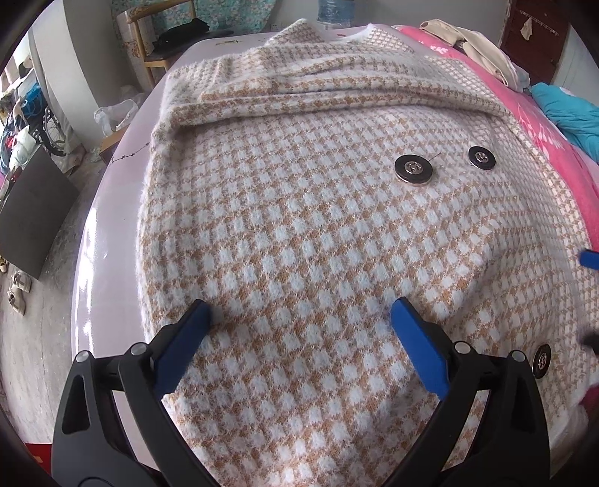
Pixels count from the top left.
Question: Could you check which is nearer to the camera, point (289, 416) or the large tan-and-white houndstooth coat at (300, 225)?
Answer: Point (289, 416) is closest.

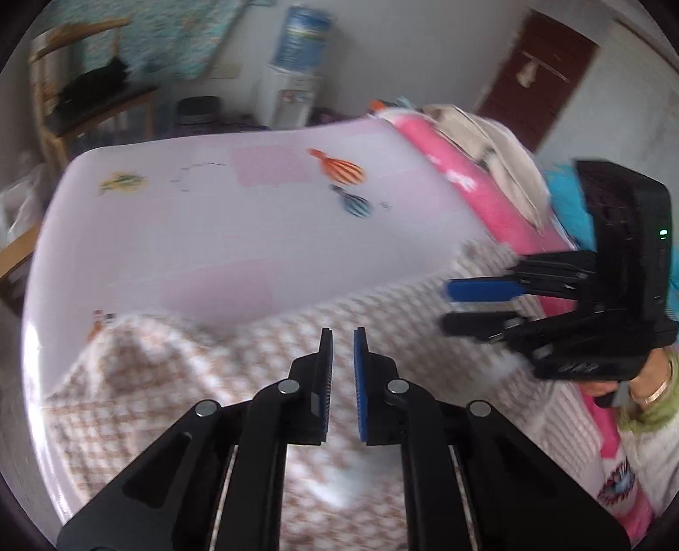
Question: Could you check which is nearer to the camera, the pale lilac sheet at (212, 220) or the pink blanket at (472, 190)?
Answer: The pale lilac sheet is closest.

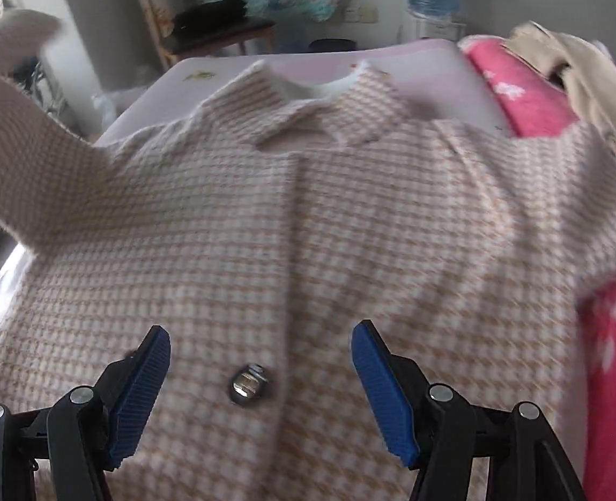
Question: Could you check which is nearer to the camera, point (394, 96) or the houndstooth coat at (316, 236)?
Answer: The houndstooth coat at (316, 236) is closest.

